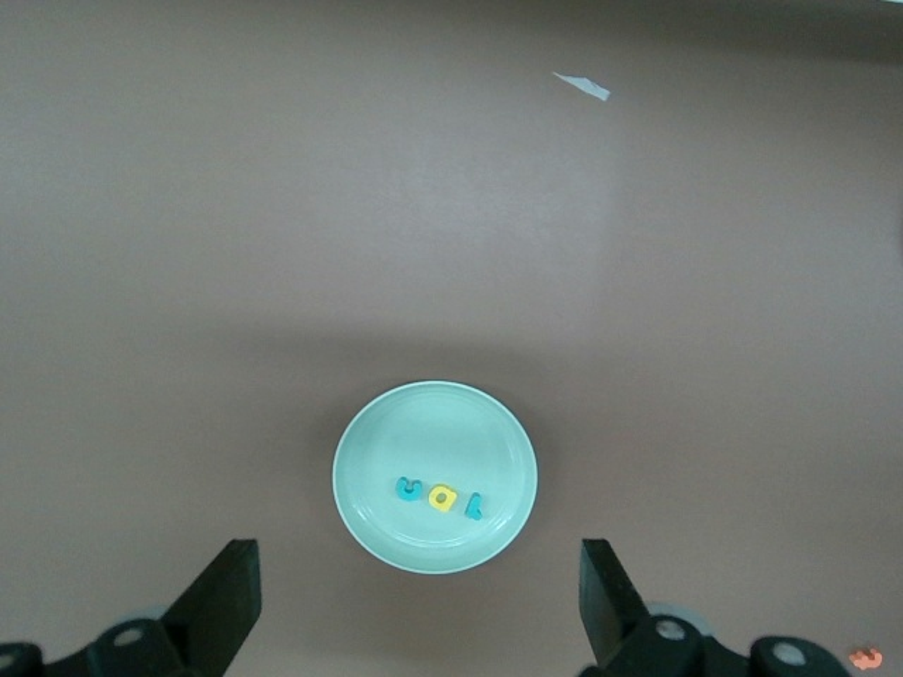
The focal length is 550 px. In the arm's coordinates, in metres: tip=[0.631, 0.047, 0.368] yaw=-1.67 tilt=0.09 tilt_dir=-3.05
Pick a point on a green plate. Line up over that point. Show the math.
Green plate: at (431, 425)
Where the gripper would land: (438, 339)
Error right in the image ~ -0.009 m
Error up in the image ~ -0.084 m
Image right, in the arm's axes = (cos(yaw), sin(yaw)) = (cos(-1.67), sin(-1.67)) = (-0.099, -0.995)
Image up, in the arm's axes = (-sin(yaw), cos(yaw)) = (0.995, -0.099)
Move = error right * image right + error up * image up = -0.009 * (-0.099, -0.995) + (-0.084) * (0.995, -0.099) = (-0.083, 0.017) m
Target = tip + move = (0.631, 0.047) + (-0.083, 0.017) = (0.548, 0.064) m
Distance to move = sqrt((-0.083)**2 + 0.017**2) = 0.085 m
Lined up to begin with (within 0.02 m)? 0.085 >= 0.02, so no
